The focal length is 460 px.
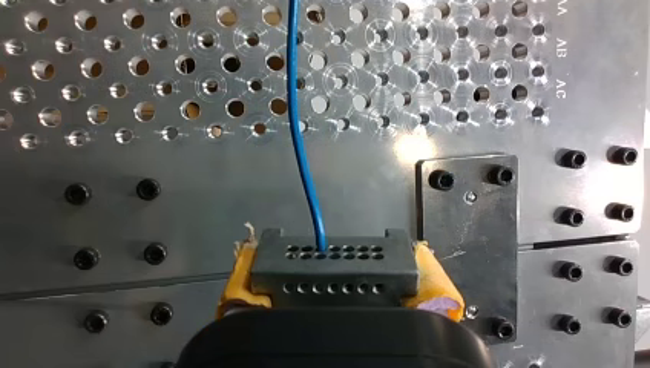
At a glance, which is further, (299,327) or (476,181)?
(476,181)

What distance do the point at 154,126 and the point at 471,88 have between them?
0.152 m

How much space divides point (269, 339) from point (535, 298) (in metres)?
0.216

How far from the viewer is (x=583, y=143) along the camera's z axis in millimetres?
240

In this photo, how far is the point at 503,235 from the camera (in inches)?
9.25

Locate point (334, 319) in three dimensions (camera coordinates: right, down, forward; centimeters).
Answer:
(0.1, 2.0, 7.6)

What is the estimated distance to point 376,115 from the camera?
0.223m

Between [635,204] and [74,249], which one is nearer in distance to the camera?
[74,249]

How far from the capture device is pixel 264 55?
8.34 inches

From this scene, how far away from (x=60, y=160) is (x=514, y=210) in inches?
8.51

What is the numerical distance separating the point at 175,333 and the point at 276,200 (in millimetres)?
82

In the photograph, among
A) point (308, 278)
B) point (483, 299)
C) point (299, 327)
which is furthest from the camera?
point (483, 299)

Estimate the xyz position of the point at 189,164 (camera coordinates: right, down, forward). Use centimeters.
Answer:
(-6.4, -1.5, 21.5)

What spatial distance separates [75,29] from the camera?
7.87 inches

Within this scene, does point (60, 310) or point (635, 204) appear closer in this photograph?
point (60, 310)

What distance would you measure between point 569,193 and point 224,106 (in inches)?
7.15

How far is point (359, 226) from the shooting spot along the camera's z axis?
230mm

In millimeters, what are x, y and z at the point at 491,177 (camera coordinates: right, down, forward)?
(81, -10, 229)

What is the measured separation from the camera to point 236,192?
0.220 meters

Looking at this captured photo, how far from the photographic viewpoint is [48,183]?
208mm

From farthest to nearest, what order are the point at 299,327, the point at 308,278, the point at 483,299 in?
1. the point at 483,299
2. the point at 308,278
3. the point at 299,327

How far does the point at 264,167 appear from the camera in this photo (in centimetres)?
22.0
